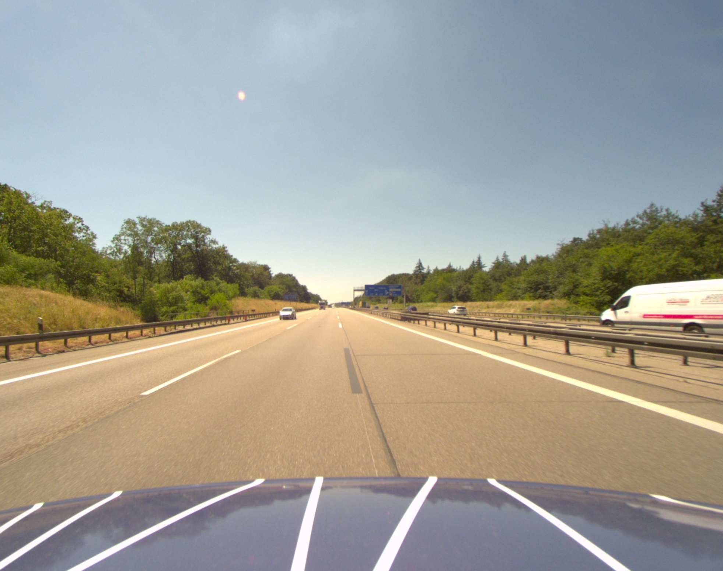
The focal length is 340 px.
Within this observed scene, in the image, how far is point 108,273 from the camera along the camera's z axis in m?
35.9

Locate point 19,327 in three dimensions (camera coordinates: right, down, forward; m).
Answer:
(-14.10, 1.69, 11.97)

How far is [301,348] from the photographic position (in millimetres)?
12602

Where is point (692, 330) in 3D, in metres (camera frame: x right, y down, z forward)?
(13.73, 2.00, 16.04)

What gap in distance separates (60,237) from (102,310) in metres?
11.8

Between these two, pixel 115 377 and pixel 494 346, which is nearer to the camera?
pixel 115 377

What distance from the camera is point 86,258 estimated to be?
24.4 metres

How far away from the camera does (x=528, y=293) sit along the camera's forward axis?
219 feet

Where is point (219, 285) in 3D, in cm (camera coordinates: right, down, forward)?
(-2267, -1, 5041)

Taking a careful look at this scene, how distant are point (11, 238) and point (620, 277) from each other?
198 ft

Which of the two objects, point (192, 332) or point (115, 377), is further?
point (192, 332)

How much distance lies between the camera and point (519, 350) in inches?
494

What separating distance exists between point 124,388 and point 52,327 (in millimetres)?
11595

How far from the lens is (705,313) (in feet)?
51.4

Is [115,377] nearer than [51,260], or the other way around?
[115,377]

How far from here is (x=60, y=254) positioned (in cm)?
2311

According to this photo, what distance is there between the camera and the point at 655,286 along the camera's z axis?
1680 inches

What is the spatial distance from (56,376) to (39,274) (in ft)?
56.0

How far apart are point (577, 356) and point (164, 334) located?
20435 millimetres

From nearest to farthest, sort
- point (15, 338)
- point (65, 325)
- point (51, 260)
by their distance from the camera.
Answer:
point (15, 338)
point (65, 325)
point (51, 260)

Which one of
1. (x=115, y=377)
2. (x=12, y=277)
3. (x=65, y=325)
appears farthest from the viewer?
(x=12, y=277)

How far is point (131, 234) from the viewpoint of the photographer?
3775 centimetres

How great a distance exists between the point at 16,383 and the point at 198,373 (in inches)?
165
